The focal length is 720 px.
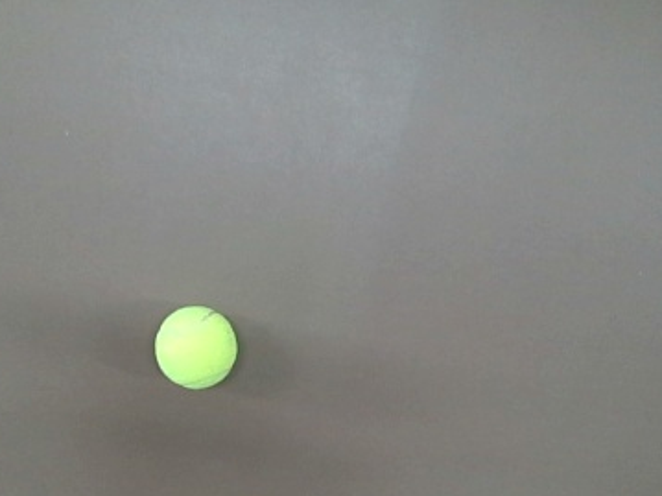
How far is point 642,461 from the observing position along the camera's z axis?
2.103ft

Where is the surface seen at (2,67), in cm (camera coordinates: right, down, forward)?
(-26.5, -14.6, 55.6)

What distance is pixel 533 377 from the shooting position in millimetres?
625

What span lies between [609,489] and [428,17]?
16.88 inches

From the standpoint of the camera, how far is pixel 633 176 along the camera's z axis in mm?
616

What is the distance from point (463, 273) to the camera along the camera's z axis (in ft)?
2.00

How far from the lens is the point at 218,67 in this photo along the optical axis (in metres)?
0.57

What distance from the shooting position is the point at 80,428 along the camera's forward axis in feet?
1.93

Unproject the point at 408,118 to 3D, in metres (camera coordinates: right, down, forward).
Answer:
(0.061, -0.103, 0.594)

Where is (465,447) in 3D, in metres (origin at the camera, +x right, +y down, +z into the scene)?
(0.115, 0.172, 0.624)

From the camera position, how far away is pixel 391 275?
605 mm

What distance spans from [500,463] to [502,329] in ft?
0.39

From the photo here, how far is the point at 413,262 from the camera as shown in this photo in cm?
60.6

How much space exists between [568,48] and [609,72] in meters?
0.04

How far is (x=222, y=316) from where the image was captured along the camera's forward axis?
59.3 centimetres

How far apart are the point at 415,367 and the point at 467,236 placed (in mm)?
118

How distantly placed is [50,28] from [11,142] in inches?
3.81

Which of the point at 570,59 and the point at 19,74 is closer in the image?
the point at 19,74

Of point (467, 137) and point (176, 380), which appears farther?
point (467, 137)

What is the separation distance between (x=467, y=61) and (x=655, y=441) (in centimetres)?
36.1
